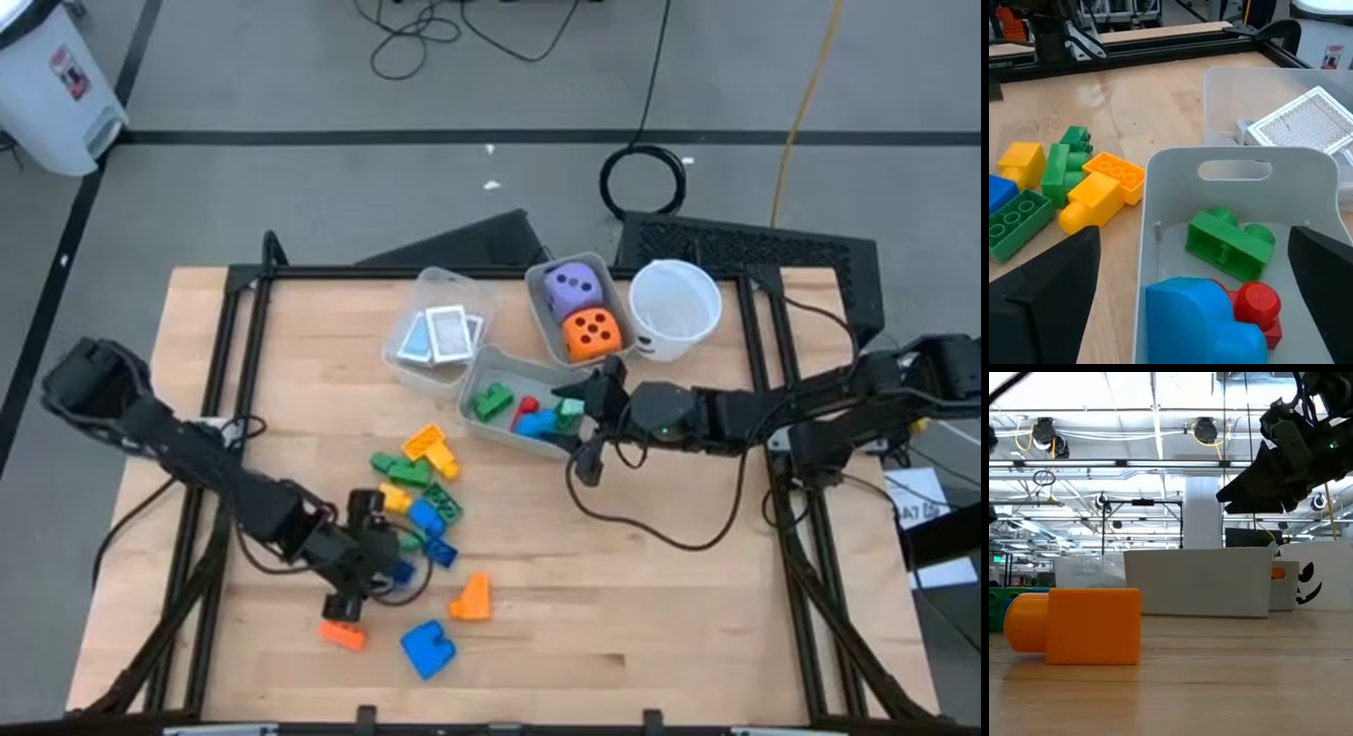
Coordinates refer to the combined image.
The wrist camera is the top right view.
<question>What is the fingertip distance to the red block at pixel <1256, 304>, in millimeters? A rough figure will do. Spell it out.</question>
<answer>One hundred eight millimetres.</answer>
